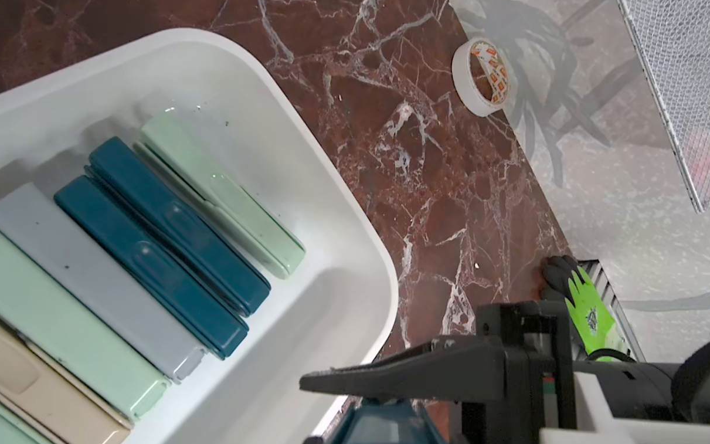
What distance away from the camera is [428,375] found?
0.14 m

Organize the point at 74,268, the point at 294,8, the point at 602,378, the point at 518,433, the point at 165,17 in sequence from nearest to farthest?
the point at 518,433
the point at 602,378
the point at 74,268
the point at 165,17
the point at 294,8

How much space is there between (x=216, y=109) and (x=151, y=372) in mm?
184

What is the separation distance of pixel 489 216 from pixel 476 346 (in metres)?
0.40

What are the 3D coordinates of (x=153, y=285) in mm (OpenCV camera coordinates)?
(-127, 39, 262)

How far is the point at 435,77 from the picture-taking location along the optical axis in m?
0.49

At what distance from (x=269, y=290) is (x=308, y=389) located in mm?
157

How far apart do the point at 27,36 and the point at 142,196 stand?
0.409ft

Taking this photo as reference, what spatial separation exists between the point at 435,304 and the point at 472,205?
0.448 feet

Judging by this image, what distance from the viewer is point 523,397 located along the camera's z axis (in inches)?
5.28

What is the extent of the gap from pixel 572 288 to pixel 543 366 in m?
0.50

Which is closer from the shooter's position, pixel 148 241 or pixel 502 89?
pixel 148 241

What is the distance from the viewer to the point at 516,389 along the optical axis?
0.14 metres

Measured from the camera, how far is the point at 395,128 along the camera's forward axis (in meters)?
0.44

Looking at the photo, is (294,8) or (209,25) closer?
(209,25)

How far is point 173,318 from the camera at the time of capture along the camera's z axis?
268 mm

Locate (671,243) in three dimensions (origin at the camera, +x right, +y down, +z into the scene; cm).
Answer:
(48.5, 3.1, 56.4)

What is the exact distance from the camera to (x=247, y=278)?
11.57 inches

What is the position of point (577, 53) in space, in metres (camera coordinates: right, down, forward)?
(0.303, -0.213, 0.517)

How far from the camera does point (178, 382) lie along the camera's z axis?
0.872 feet

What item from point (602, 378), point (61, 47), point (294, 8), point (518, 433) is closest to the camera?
point (518, 433)

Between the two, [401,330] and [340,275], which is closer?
[340,275]

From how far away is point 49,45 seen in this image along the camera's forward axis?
0.926 ft
